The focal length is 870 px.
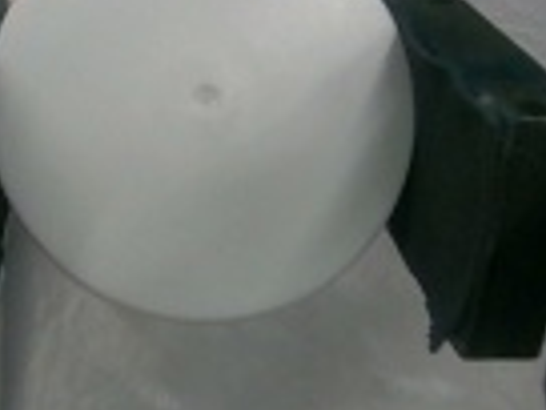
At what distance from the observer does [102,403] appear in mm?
162

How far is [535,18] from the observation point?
0.234 m

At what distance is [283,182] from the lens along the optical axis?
0.263ft

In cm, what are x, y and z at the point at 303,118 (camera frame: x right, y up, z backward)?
(0.2, 0.8, -7.9)

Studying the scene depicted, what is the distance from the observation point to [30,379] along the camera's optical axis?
161 millimetres

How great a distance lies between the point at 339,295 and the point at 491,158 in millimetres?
116

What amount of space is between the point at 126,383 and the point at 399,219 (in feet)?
0.302

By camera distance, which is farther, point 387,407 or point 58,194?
point 387,407

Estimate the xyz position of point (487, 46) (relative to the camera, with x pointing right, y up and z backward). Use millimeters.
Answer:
(19, 14, -80)

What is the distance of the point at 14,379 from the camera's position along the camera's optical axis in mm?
160

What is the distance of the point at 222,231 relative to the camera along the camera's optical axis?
0.267 ft

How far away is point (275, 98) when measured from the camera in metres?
0.078

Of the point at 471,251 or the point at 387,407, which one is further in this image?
the point at 387,407

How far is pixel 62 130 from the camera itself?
0.079 meters

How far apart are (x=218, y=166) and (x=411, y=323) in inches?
4.39

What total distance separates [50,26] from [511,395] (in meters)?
0.131

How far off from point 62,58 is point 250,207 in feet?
0.072

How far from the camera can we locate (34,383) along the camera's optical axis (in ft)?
0.526

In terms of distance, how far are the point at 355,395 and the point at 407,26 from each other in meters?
0.102

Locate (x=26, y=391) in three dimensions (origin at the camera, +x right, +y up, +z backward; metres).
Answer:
(-0.046, -0.034, -0.159)
